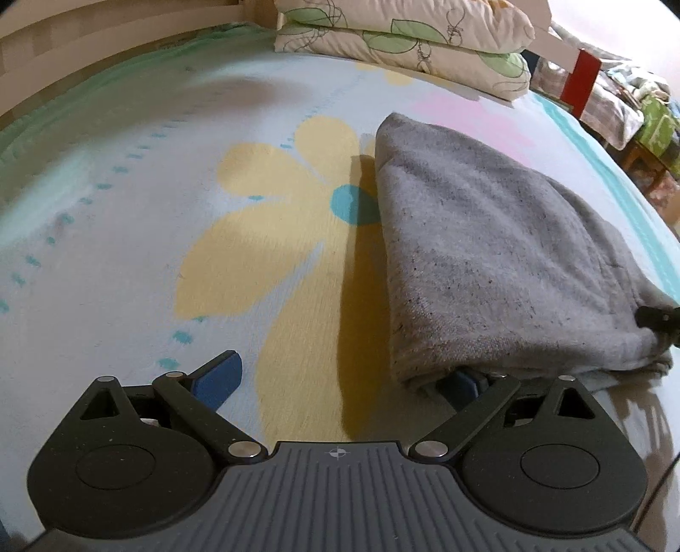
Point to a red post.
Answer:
(586, 80)

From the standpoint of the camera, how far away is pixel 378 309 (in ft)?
0.62

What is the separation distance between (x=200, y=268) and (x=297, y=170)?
0.435ft

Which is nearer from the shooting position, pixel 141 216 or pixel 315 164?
pixel 141 216

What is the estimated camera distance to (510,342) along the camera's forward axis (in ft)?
0.40

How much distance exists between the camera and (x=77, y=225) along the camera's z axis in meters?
0.19

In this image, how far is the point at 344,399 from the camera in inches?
6.02

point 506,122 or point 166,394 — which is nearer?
point 166,394

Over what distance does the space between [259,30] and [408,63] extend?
0.59m

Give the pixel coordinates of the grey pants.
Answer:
[488,254]

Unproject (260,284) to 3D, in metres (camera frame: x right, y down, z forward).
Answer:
(-0.049, -0.004, 0.188)

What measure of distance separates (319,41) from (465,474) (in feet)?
2.87

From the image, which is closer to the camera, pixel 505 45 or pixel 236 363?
pixel 236 363

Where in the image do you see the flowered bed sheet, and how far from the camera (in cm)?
(127, 212), 20.8 cm

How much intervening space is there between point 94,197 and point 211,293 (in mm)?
175

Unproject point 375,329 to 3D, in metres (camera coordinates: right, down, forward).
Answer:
(0.020, 0.022, 0.182)

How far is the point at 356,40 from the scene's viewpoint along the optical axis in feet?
1.99

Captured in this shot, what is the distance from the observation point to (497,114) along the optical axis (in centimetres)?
54.2

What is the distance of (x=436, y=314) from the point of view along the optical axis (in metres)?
0.13

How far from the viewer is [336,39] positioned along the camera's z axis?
0.61m
